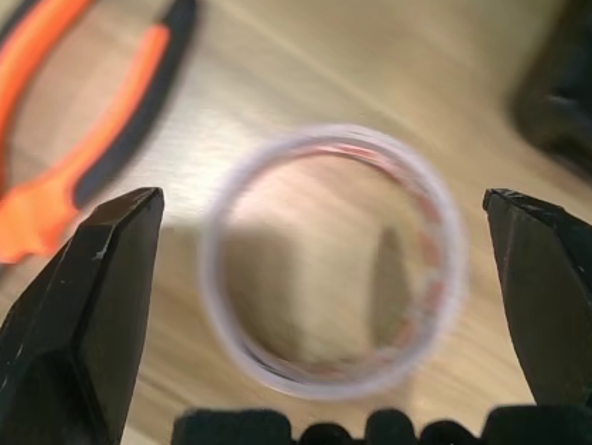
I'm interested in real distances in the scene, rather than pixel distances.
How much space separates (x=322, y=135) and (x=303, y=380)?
8.2cm

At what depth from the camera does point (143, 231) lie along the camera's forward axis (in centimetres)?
11.5

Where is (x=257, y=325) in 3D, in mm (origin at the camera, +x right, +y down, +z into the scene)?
(-13, 34, 191)

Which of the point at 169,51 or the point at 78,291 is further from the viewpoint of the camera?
the point at 169,51

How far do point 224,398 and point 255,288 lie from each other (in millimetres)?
37

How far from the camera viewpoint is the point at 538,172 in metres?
0.21

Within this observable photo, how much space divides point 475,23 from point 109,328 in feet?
0.58

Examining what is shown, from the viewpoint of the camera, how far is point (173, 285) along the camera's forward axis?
0.610 ft

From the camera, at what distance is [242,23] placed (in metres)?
0.19

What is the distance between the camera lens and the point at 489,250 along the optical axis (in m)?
0.20

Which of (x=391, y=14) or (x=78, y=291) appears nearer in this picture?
(x=78, y=291)

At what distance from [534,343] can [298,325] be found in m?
0.10

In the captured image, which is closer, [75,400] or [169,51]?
[75,400]

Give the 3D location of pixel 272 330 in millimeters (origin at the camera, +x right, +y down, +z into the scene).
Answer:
(-8, 35, 191)

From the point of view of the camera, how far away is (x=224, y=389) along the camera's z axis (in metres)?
0.19

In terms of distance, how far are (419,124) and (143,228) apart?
0.12 m

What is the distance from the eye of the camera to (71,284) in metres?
0.09

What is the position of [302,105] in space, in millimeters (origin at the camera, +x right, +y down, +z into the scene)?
(2, -41, 195)

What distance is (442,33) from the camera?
0.20 metres

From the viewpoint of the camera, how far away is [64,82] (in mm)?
182

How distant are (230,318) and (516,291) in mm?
97
